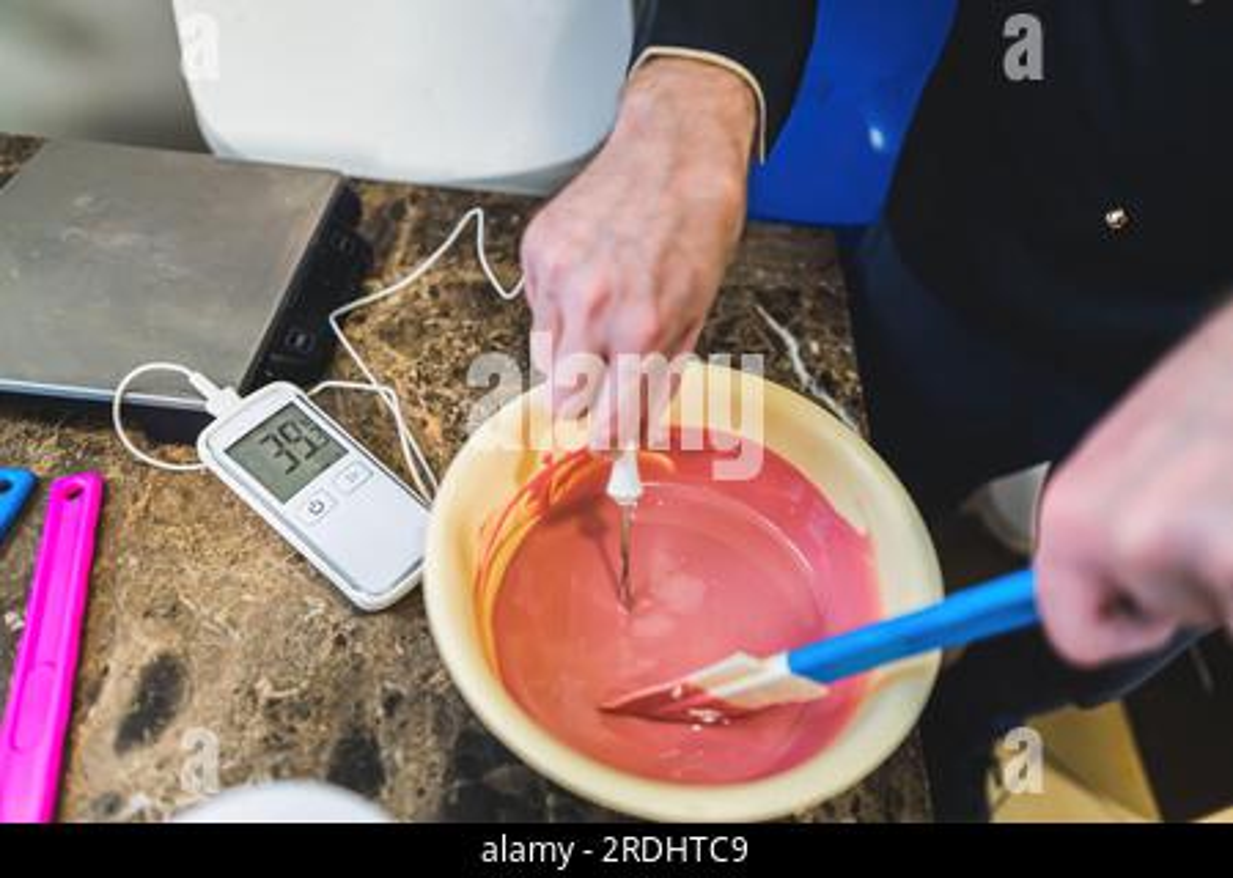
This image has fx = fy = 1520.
* **pixel (x=28, y=17) rearward offset from pixel (x=764, y=709):** 30.5 centimeters
* **the blue-handled spatula at (x=833, y=654) depth (from camera):** 65.8 centimeters
* **the digital thermometer z distance from camera:** 76.7 centimeters
* **camera range to pixel (x=1124, y=470):** 55.4 centimeters
* **pixel (x=26, y=286) depth (from camera):** 81.9 centimeters
